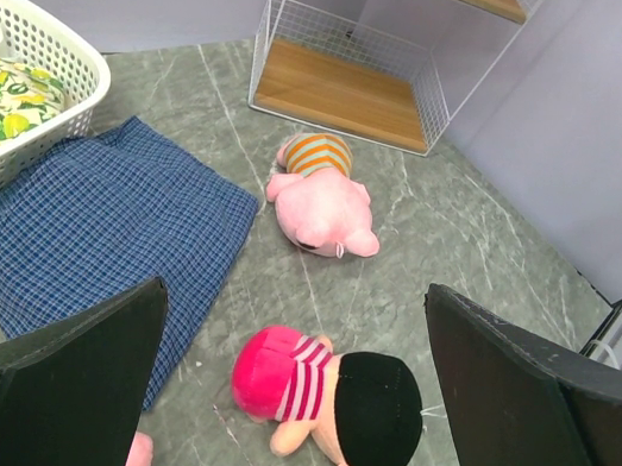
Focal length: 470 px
z offset the spot at pixel (252, 113) from the spot at pixel (149, 461): 35.4 centimeters
nearest pick (the spot at pixel (422, 76), the spot at pixel (239, 234)): The spot at pixel (239, 234)
far object the spot at pixel (570, 447) vs the spot at pixel (550, 253): The spot at pixel (550, 253)
the spot at pixel (542, 314) depth value: 65.5 centimeters
